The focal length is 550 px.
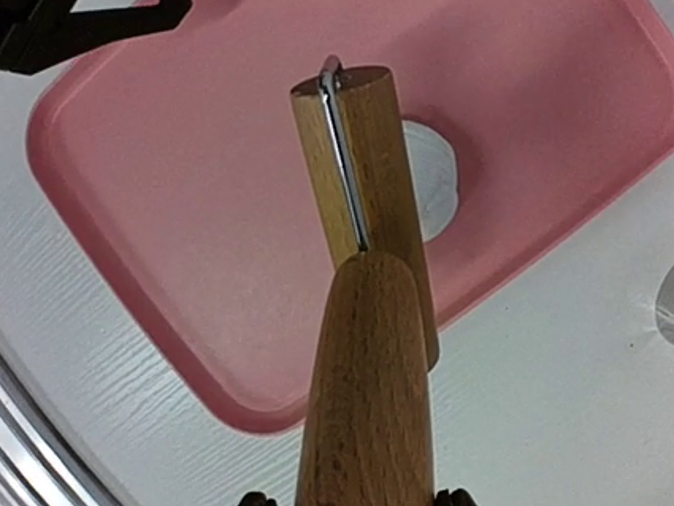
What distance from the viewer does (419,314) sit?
12.9 centimetres

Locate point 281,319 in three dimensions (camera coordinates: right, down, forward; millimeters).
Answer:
(-28, 34, 276)

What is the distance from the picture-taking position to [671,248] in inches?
9.99

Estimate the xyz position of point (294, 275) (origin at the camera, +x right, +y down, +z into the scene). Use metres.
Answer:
(-0.021, 0.011, 0.271)

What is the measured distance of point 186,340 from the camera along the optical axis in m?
0.28

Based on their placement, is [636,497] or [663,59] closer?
[663,59]

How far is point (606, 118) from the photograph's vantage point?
24.4cm

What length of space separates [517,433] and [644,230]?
5.08 inches

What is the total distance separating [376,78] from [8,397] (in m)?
0.30

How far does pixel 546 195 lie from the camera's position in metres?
0.25

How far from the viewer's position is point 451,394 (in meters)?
0.28

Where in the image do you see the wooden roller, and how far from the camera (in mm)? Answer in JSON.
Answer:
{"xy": [363, 381], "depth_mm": 104}

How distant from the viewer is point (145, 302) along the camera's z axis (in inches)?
11.01

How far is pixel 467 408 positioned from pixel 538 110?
158 mm

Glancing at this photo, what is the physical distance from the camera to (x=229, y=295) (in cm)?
27.6

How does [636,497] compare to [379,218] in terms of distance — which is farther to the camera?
[636,497]

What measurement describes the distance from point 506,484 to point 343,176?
228 mm

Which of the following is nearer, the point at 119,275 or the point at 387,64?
the point at 387,64
